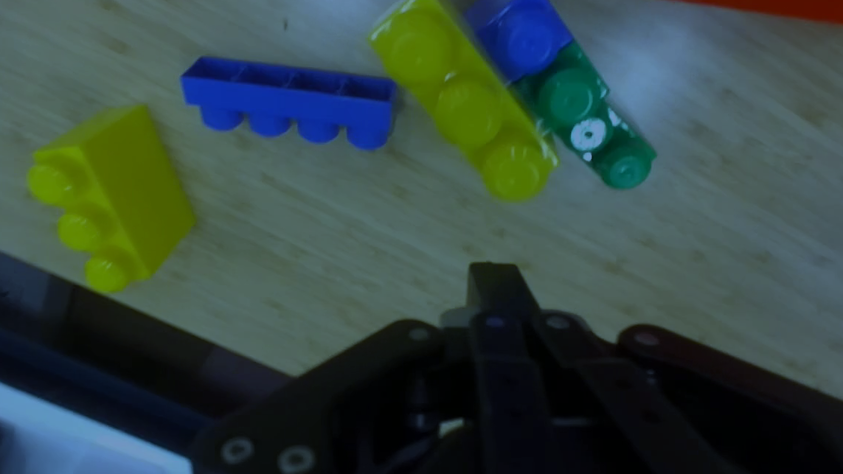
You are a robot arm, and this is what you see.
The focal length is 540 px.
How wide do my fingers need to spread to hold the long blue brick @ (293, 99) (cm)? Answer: 4cm.
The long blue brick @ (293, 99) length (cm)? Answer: 13cm.
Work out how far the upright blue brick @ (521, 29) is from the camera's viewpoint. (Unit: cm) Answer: 22cm.
